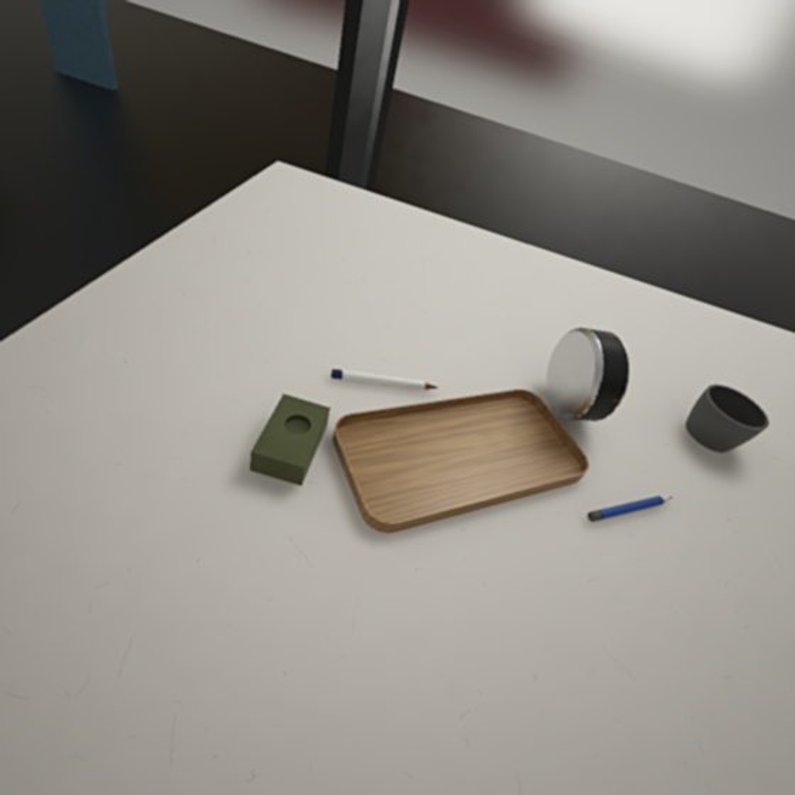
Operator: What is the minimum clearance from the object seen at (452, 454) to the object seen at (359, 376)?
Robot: About 0.8 in
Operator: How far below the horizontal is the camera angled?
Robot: About 43 degrees
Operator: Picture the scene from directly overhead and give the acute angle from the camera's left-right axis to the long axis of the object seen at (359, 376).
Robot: About 3 degrees
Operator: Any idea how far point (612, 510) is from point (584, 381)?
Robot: About 4.4 in
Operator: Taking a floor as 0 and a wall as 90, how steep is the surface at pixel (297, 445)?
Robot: About 0 degrees
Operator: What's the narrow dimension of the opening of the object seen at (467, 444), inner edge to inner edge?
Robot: About 3.9 in
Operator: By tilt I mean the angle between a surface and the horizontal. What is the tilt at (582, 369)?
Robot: About 90 degrees
